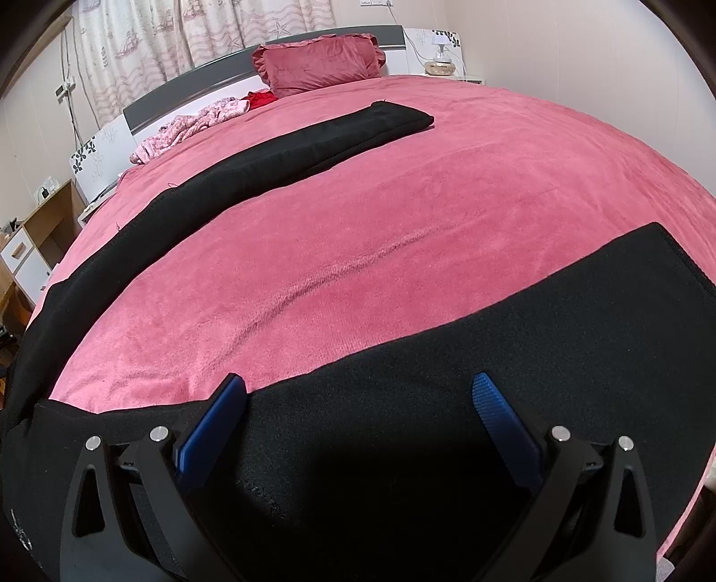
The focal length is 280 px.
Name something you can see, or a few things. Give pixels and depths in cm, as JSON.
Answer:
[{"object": "pink bed", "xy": [403, 224], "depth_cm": 16.5}, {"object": "red pillow", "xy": [318, 65], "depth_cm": 104.1}]

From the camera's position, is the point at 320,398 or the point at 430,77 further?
the point at 430,77

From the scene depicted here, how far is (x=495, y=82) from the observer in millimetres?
1185

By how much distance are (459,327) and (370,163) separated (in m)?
0.18

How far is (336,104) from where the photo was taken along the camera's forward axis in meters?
0.55

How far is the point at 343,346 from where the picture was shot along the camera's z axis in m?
0.12

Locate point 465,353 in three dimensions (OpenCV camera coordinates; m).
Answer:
(0.044, 0.023, 0.105)

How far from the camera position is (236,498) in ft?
0.25

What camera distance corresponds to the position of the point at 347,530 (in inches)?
2.70

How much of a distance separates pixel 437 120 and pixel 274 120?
42.2 centimetres

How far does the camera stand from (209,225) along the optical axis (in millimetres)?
200

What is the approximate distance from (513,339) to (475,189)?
129 millimetres

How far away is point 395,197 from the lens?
7.30 inches

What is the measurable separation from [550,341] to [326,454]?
0.336ft

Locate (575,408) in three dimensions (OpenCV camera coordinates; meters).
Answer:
(0.087, 0.044, 0.077)

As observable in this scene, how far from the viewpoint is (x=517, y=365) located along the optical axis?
0.316 ft

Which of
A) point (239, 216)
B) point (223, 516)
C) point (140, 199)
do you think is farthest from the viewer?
point (140, 199)
